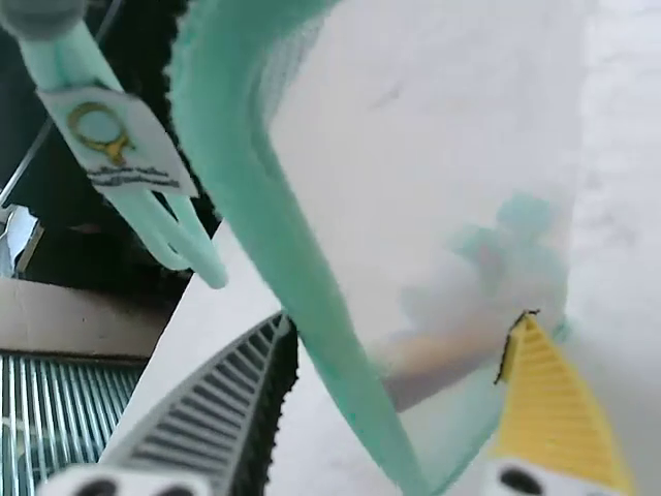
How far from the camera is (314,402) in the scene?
1.084ft

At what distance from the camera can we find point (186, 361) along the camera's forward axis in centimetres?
46.5

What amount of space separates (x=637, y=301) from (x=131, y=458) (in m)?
0.224

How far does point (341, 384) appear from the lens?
0.372ft

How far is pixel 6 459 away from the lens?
2.569 ft

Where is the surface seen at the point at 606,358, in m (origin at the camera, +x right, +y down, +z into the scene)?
(0.128, 0.051, 0.218)

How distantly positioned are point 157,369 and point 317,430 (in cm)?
25.1

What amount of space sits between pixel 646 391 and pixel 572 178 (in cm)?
11.2

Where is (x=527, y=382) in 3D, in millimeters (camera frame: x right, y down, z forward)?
(40, 27, 96)

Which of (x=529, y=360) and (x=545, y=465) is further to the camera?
(x=529, y=360)

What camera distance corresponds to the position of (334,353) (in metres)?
0.108

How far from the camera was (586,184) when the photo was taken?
252 millimetres

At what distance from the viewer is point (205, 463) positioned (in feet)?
0.264

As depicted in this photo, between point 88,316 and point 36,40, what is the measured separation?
1190 millimetres

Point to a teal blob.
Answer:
(516, 233)

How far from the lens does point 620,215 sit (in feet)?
0.772

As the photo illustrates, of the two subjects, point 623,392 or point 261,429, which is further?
point 623,392

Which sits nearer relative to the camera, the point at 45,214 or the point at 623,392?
the point at 623,392
